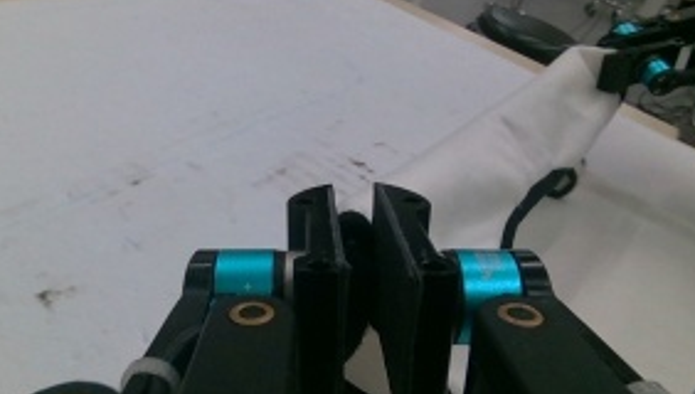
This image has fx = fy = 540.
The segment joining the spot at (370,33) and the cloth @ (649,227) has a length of 0.288 m.
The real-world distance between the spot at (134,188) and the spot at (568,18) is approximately 3.366 m.
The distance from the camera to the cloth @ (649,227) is 0.352 m.
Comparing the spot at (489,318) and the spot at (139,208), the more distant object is the spot at (139,208).
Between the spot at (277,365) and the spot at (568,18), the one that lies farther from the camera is the spot at (568,18).
